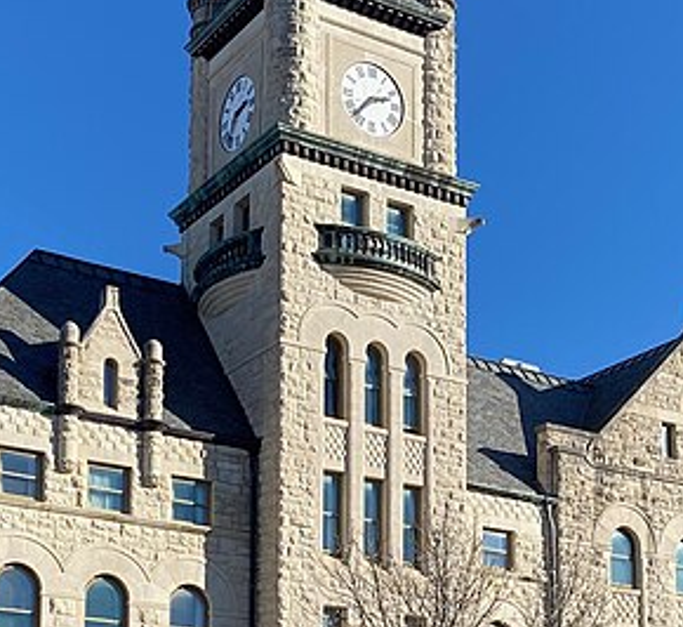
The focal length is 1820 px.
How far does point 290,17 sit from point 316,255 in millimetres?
6207

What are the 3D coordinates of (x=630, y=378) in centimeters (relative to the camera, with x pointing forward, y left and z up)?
(5298, -842, -189)

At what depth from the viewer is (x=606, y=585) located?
159 feet

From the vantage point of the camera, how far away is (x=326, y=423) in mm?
44182

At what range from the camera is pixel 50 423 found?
134 ft

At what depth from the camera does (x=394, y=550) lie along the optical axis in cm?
4434

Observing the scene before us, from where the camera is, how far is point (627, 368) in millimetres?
53955

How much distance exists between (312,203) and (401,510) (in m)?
7.91

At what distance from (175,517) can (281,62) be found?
39.0 ft

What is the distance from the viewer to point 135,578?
41.3 meters

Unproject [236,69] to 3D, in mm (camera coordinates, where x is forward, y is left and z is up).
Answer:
(49290, 2824, 6572)

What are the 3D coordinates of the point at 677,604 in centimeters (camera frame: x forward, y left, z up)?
(5018, -930, -806)

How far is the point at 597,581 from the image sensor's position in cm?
4796

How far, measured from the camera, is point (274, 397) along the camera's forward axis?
43.6m

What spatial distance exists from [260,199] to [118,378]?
260 inches

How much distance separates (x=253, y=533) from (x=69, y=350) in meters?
6.49

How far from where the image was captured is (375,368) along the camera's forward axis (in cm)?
4579

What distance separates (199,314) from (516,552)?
408 inches
